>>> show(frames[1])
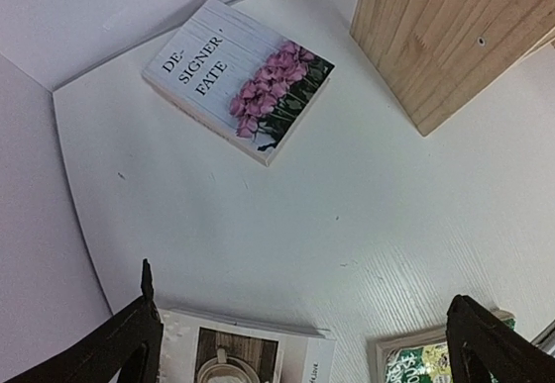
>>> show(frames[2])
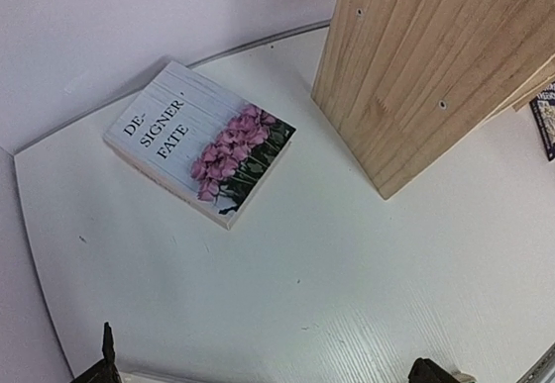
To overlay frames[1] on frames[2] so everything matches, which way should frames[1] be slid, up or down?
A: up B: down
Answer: B: down
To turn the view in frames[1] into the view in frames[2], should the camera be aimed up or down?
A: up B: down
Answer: A: up
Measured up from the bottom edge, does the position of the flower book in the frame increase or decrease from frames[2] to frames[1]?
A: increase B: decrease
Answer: A: increase
